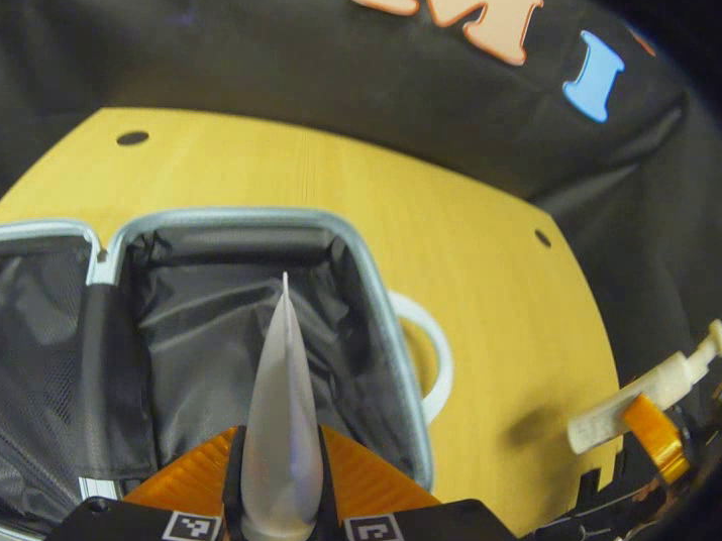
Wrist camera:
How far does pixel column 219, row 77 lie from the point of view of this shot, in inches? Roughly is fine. Somewhere near 16 inches.
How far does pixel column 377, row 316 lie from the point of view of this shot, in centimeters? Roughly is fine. 25 centimeters.
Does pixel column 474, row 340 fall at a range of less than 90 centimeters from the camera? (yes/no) yes
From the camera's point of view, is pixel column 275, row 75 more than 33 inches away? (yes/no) no
